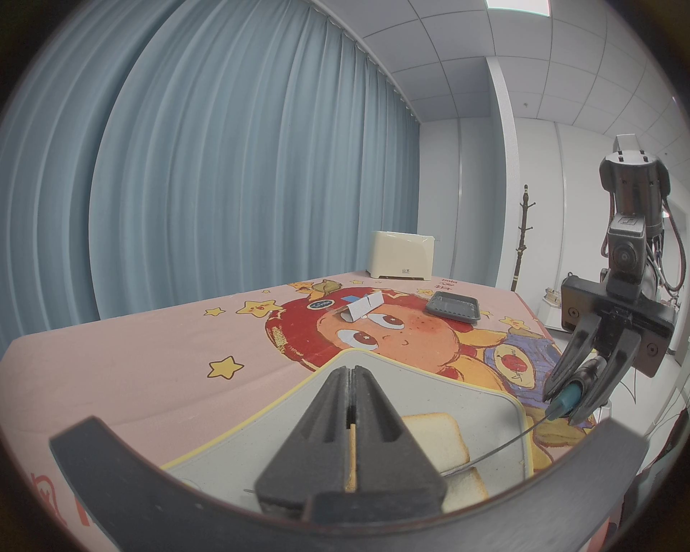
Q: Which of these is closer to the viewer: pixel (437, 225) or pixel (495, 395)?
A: pixel (495, 395)
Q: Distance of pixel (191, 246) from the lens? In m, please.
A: 0.632
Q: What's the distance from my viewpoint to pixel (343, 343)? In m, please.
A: 0.232
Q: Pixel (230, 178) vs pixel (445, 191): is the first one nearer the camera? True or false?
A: True
